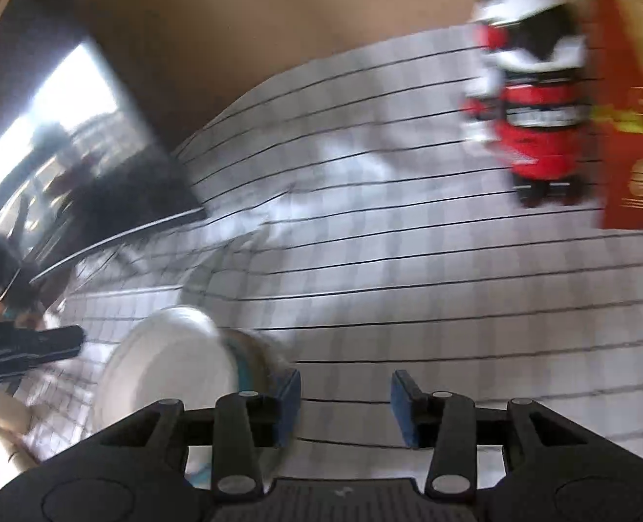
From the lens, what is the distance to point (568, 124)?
0.802 feet

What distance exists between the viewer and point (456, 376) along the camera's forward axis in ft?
0.928

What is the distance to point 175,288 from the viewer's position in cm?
45.4

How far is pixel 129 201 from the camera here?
462 millimetres

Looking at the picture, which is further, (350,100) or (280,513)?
(350,100)

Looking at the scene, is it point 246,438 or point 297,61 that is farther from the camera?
point 297,61

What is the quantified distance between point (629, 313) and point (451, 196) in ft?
0.789

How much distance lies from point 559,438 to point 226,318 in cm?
41.9

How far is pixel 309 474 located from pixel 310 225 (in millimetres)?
297

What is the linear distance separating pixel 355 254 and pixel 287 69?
250 millimetres

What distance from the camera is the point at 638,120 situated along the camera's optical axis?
0.596 feet

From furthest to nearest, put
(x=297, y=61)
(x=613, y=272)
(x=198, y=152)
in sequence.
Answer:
(x=198, y=152), (x=297, y=61), (x=613, y=272)

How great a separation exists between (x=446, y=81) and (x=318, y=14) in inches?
6.65

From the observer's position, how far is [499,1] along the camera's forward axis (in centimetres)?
19.3

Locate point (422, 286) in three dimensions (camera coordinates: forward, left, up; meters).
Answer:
(0.352, -0.100, -0.025)

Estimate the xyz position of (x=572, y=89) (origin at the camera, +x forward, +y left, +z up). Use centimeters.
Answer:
(22.4, -20.4, 14.9)

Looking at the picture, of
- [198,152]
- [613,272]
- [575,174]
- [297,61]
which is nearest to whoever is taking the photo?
[613,272]

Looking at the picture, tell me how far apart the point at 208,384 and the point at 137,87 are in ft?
1.480

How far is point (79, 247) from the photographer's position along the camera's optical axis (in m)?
0.602

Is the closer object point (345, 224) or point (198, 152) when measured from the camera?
point (345, 224)

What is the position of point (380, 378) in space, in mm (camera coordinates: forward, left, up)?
(314, -53, -106)

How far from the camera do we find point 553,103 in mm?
236

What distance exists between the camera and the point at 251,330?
0.420 meters
